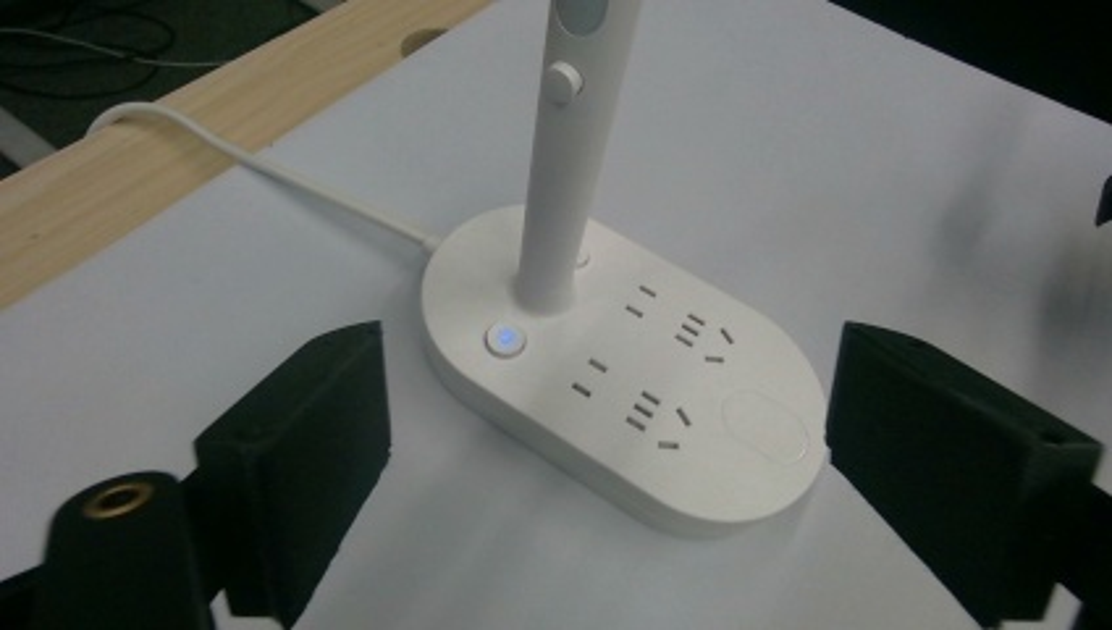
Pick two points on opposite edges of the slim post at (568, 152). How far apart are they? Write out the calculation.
Actual size ≈ 2.1 cm
Edge pixels: (532, 143), (601, 160)
Size in pixels = √((601 - 532)² + (160 - 143)²) = 71 px
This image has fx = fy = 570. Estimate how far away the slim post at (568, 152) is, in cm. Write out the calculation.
Distance from the camera = focal length × actual size / size in pixels = 570 × 2.1 / 71 = 16.9 cm
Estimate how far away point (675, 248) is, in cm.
30.3
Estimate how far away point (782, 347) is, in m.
0.24
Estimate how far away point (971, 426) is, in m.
0.07
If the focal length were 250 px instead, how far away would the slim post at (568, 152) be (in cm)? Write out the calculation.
Distance from the camera = focal length × actual size / size in pixels = 250 × 2.1 / 71 = 7.4 cm
